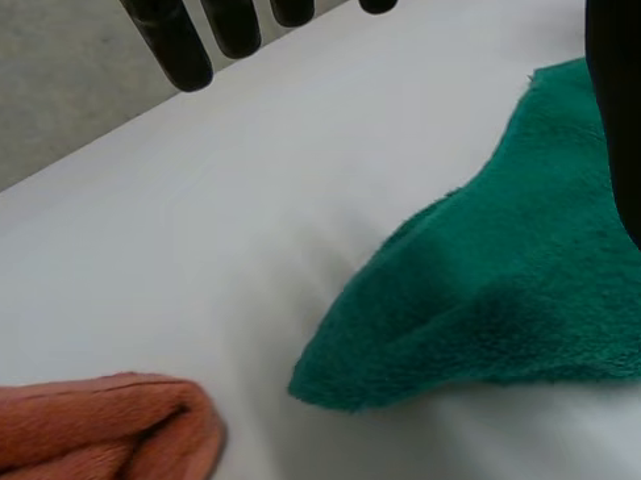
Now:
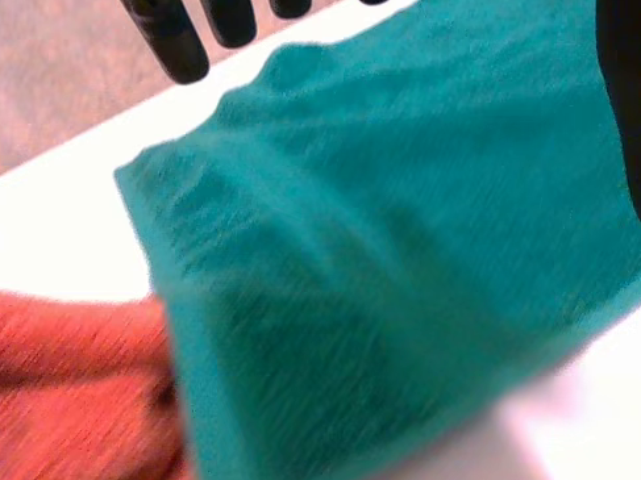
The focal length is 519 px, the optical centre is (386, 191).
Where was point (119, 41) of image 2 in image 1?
[68, 82]
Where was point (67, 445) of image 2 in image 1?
out of view
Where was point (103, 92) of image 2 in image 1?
[54, 132]
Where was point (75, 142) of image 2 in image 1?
[27, 184]
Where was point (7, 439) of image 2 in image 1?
out of view
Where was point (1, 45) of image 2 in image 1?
out of view
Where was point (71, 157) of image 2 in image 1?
[24, 201]
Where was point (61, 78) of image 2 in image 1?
[9, 121]
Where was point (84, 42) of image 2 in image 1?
[32, 85]
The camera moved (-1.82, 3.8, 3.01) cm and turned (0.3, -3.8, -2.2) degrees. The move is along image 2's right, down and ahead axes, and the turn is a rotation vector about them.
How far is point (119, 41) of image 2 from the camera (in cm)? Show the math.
In image 1: (68, 82)
Lens distortion: small
Without the rotation = (68, 82) rotated by (-0.3, 3.8, 2.2) degrees = (118, 78)
Disparity in y = 78 - 41 = 37 px
Pixels from centre = 78 - 191 = -113 px
Depth = (focal length × move down - pixels from centre × move ahead) / disparity = (519 × 3.8 - (-113) × 3.01) / 37 = (1972.2 - (-340.13)) / 37 = 2312.33 / 37 = 62.5 cm
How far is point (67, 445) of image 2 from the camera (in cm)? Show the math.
In image 1: out of view, so can't triangulate
Depth ≈ 14.5 cm
